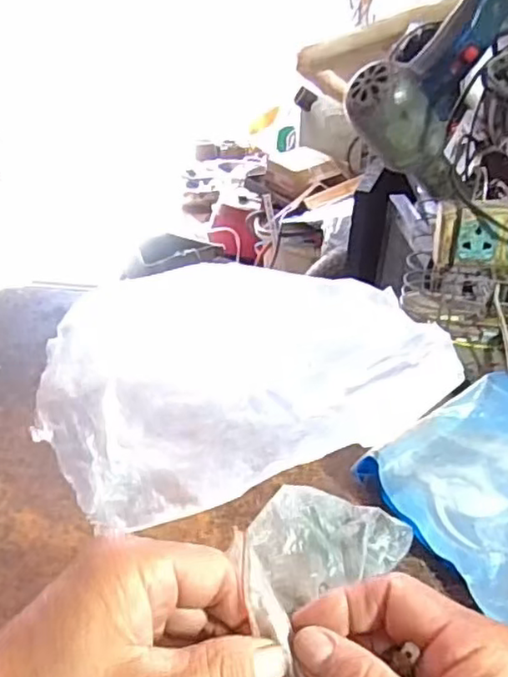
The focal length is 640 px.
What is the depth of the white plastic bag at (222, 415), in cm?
46.6
